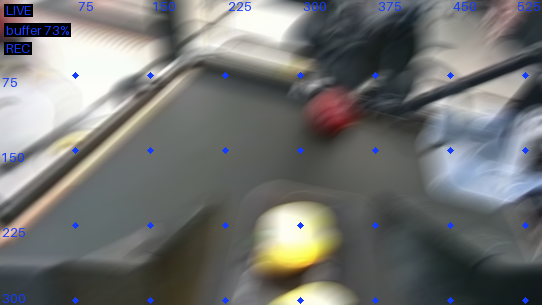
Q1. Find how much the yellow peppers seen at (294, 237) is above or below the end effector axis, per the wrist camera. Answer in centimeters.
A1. Around 13.8cm down, I think.

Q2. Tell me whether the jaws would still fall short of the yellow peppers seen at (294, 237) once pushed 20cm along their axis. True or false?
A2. False

